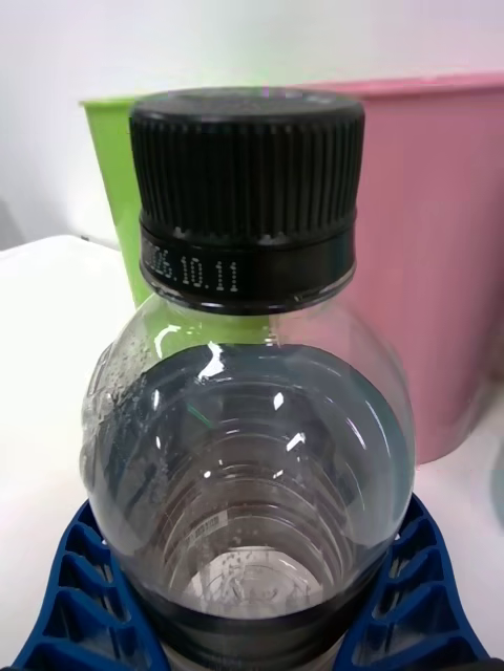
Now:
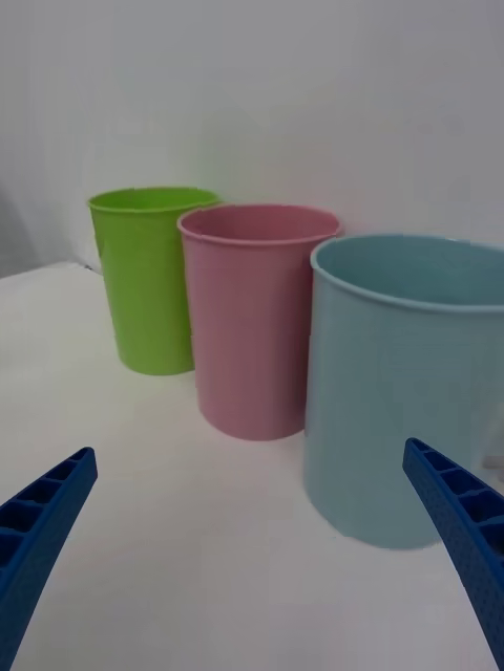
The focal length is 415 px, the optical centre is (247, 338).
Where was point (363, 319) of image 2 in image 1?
out of view
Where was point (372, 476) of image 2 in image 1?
out of view
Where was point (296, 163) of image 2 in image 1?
out of view
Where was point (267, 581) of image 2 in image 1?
out of view
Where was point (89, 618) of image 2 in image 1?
out of view
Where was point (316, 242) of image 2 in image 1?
out of view
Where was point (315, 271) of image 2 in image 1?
out of view
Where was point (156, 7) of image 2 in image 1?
out of view
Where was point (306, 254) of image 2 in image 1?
out of view
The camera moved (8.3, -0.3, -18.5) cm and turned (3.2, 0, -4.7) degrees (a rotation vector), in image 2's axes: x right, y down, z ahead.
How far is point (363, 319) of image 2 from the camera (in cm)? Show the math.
In image 1: out of view, so can't triangulate
Estimated depth: about 25.8 cm
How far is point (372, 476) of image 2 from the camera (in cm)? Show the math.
In image 1: out of view, so can't triangulate
Estimated depth: about 31.1 cm
